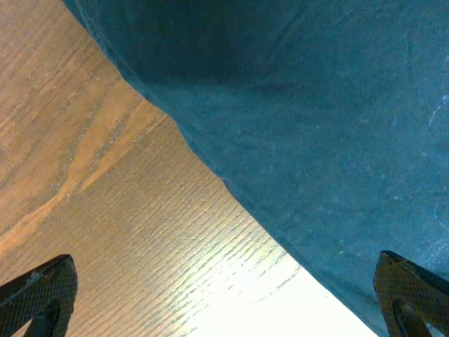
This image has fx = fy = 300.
the navy garment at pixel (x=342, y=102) distance (gripper tips) (centimeters) = 17.5
